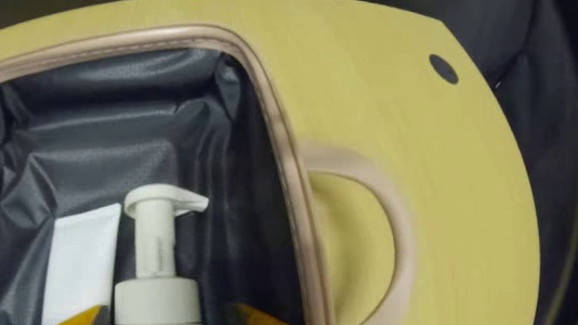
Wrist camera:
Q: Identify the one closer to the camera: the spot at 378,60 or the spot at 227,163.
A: spot at 227,163
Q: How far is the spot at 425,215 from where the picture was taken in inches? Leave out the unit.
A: 11.9
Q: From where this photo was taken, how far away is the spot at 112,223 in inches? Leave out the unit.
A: 7.9
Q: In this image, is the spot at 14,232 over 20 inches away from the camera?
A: no
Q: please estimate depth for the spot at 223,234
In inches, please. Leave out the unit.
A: 8.9
